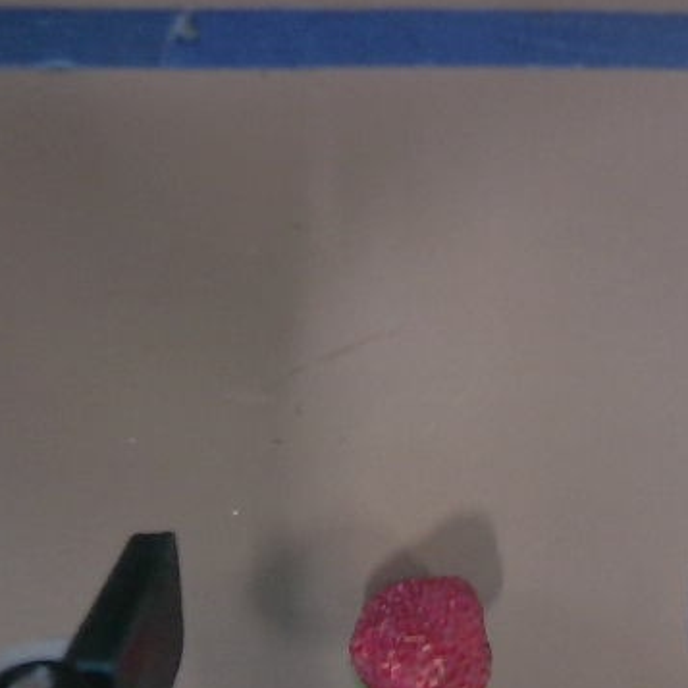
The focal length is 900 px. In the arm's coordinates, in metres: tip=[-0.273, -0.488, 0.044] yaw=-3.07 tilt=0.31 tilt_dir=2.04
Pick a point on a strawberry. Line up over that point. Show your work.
Strawberry: at (421, 652)
Spot straight below the gripper: (403, 438)
Offset right in the image ≈ -0.001 m
Offset up in the image ≈ -0.038 m
Image right, in the arm's axes = (cos(yaw), sin(yaw)) = (cos(-3.07), sin(-3.07)) = (-0.997, -0.072)
Image up, in the arm's axes = (-sin(yaw), cos(yaw)) = (0.072, -0.997)
Move = offset right × image right + offset up × image up = -0.001 × (-0.997, -0.072) + (-0.038) × (0.072, -0.997) = (-0.002, 0.038) m
Goal = tip + move = (-0.273, -0.488) + (-0.002, 0.038) = (-0.275, -0.450) m
Length of the move = √((-0.002)² + 0.038²) = 0.038 m
Lined up before moving (within 0.02 m)? 0.038 ≥ 0.02, so no
